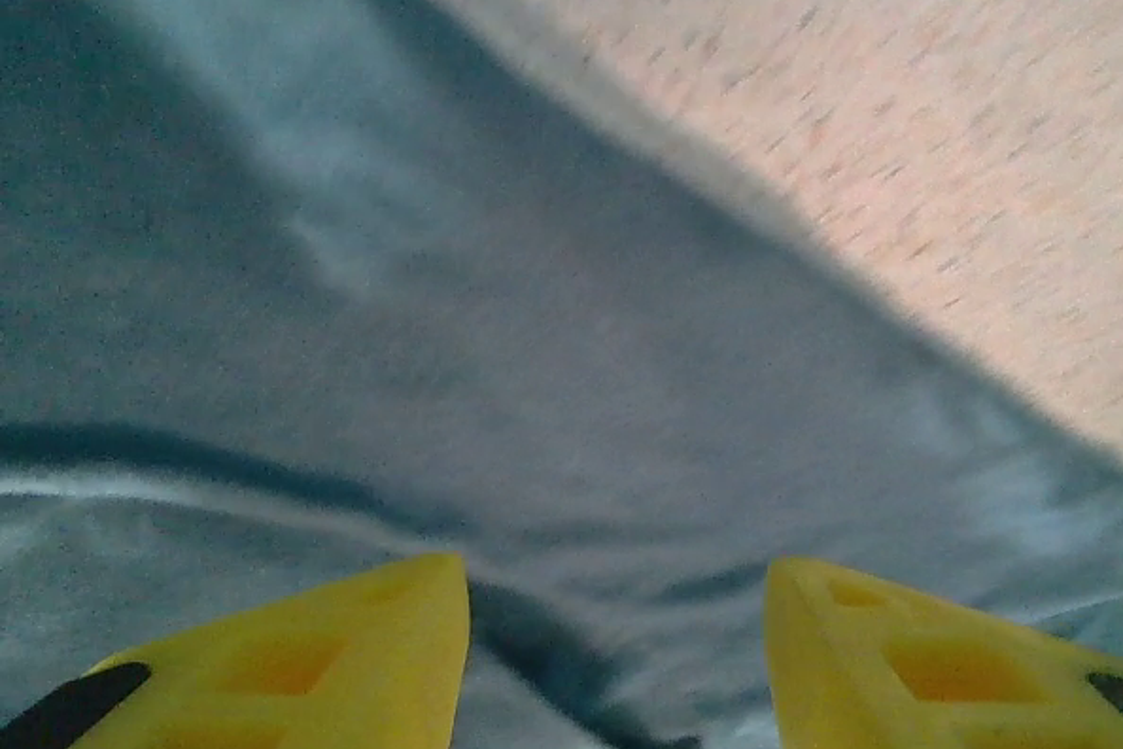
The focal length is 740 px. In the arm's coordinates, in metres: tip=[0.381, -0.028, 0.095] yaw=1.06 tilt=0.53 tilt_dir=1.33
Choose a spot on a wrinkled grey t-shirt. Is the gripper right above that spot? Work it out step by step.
Wrinkled grey t-shirt: pixel (473, 343)
Spot straight below the gripper: (435, 372)
Gap right in the picture ≈ 0.008 m
Gap up in the picture ≈ 0.006 m
Picture right, in the arm's axes = (cos(yaw), sin(yaw)) = (cos(1.06), sin(1.06)) = (0.489, 0.872)
Picture up, in the arm's axes = (-sin(yaw), cos(yaw)) = (-0.872, 0.489)
Move = gap right × picture right + gap up × picture up = 0.008 × (0.489, 0.872) + 0.006 × (-0.872, 0.489) = (-0.001, 0.010) m
Target = tip + move = (0.381, -0.028) + (-0.001, 0.010) = (0.380, -0.018) m
Length of the move = √((-0.001)² + 0.010²) = 0.010 m
Lined up (within 0.02 m)? 0.010 < 0.02, so yes
